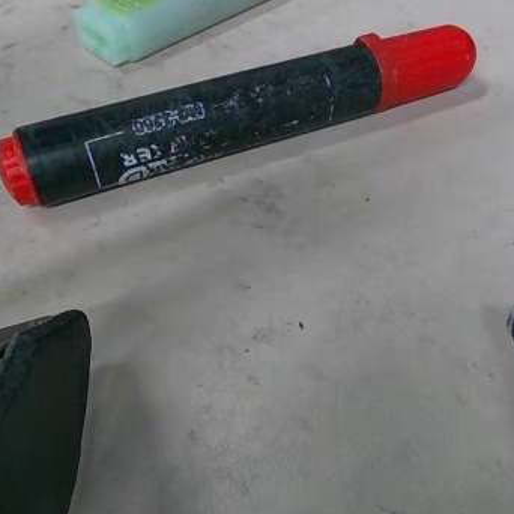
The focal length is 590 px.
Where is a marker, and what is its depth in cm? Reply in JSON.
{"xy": [80, 155], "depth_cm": 12.7}
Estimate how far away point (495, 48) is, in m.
0.170
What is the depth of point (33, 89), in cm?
16.2
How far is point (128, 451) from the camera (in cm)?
9.6
